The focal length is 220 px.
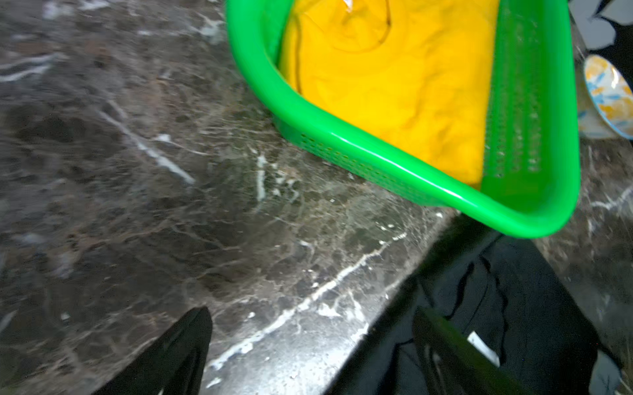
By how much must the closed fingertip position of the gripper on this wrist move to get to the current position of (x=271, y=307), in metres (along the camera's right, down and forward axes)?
(-0.032, 0.035, 0.079)

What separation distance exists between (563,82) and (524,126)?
0.130 ft

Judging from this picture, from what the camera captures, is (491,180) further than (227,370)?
Yes

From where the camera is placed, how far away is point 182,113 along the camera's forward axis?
18.7 centimetres

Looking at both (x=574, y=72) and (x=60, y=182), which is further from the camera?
(x=574, y=72)

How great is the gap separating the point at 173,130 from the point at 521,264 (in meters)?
0.367

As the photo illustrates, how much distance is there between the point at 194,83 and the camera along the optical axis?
19.6cm

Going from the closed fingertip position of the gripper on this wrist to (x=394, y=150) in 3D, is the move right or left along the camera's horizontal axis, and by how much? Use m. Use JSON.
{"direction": "right", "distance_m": 0.045}

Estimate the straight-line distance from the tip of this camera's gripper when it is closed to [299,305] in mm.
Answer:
93

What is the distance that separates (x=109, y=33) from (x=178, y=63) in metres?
0.054

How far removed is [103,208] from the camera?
157 mm

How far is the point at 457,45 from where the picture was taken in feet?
0.768

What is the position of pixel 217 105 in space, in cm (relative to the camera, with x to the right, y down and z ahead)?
(-8.4, -7.2, 19.7)

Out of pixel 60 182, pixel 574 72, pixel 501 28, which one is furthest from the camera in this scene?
pixel 501 28

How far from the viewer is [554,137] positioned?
0.574 feet

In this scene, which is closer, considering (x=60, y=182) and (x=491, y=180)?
(x=60, y=182)

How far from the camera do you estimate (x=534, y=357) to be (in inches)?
8.64

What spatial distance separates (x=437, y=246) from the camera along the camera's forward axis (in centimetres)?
23.2

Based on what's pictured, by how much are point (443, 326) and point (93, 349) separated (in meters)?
0.199

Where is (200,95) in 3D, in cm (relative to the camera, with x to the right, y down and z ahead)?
(-9.8, -8.0, 19.5)

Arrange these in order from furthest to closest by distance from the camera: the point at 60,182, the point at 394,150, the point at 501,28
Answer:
the point at 501,28 > the point at 60,182 > the point at 394,150

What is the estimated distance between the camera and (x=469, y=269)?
0.734 feet

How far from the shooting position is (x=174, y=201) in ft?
0.563

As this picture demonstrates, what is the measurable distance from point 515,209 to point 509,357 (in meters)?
0.146

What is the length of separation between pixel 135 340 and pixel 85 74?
189 mm

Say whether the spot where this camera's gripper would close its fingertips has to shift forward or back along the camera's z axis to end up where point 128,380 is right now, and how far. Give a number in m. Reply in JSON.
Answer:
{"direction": "back", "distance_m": 0.037}

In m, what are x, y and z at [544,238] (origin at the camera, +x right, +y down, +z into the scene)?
(0.299, 0.057, 0.285)
